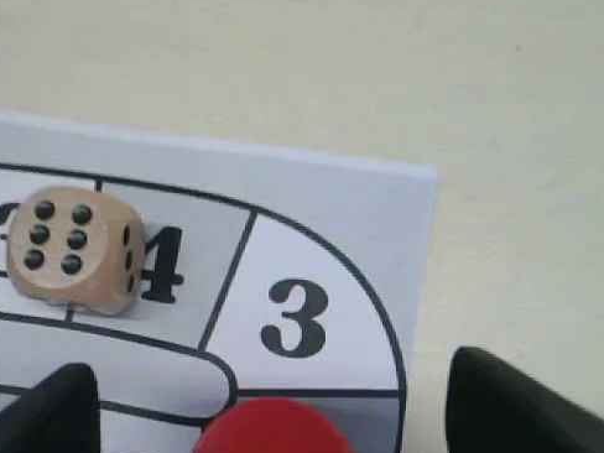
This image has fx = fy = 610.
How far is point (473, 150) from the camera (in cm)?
18.5
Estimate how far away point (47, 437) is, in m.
0.09
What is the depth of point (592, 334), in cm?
17.2
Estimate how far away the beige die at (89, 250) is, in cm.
16.4
